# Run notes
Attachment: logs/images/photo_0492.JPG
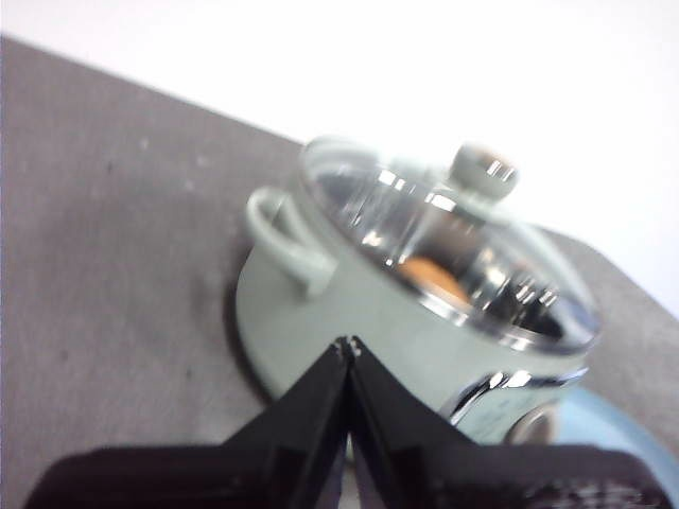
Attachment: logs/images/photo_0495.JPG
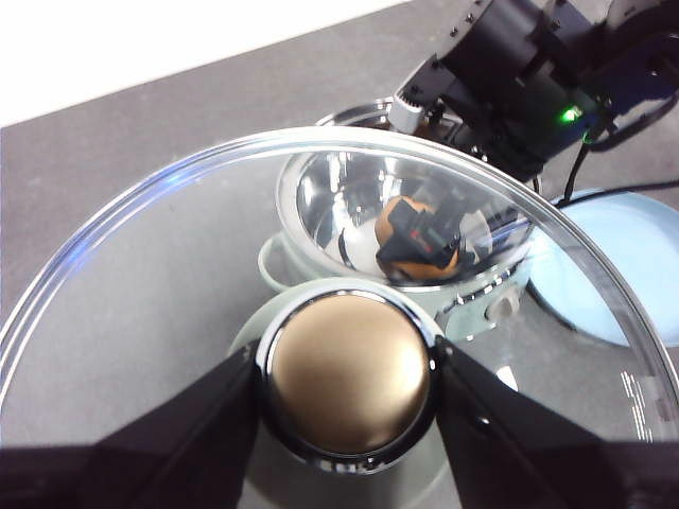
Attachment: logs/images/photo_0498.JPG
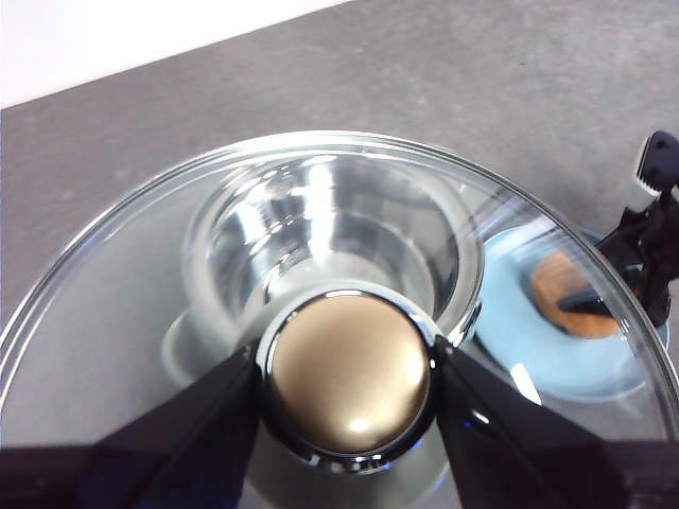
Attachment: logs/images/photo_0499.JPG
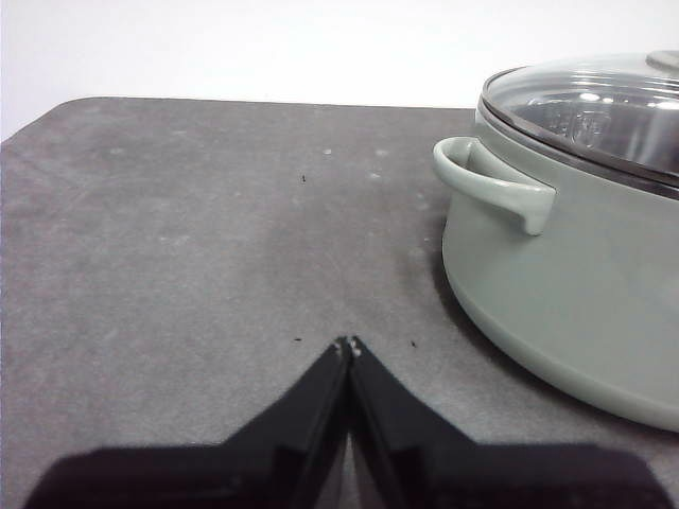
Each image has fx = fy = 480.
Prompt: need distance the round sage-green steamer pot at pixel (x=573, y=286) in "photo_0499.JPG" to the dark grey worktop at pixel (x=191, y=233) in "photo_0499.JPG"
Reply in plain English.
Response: It's about 294 millimeters.

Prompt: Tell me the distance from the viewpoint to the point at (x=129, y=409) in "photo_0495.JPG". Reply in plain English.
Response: Around 466 millimeters.

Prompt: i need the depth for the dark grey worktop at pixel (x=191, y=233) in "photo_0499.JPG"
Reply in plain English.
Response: Maybe 399 millimeters.

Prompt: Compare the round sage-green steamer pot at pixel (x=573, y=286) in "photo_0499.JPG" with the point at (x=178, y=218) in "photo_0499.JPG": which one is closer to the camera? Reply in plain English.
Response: The round sage-green steamer pot at pixel (x=573, y=286) in "photo_0499.JPG" is closer.

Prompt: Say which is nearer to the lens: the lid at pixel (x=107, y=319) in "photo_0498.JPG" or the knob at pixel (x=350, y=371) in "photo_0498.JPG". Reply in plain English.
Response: That would be the knob.

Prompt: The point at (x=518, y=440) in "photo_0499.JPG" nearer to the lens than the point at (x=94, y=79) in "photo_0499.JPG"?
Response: Yes

